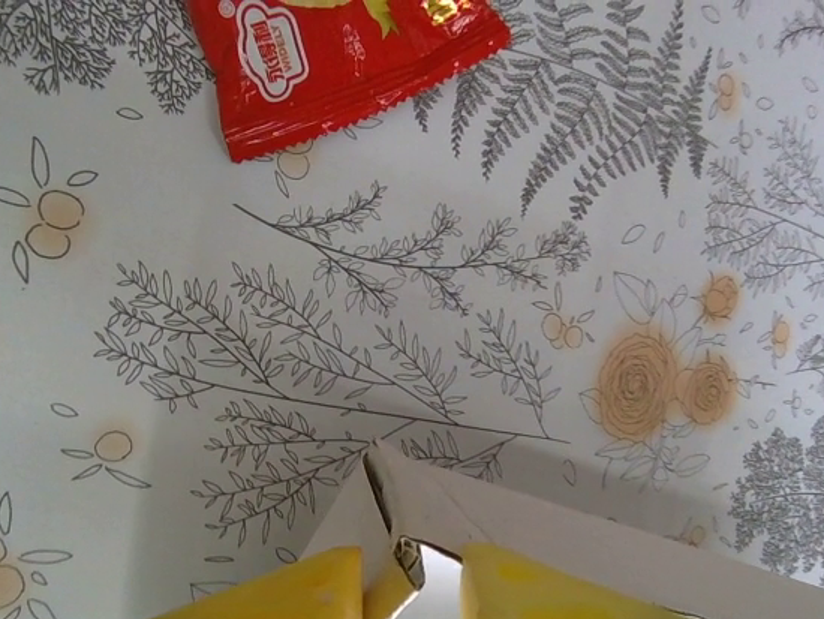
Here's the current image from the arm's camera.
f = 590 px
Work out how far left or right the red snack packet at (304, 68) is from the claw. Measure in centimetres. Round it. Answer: 3 centimetres left to line up with the red snack packet at (304, 68).
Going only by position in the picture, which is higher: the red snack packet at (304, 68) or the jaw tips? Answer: The red snack packet at (304, 68) is higher in the picture.
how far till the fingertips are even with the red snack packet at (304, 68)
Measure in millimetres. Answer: It's 94 millimetres.
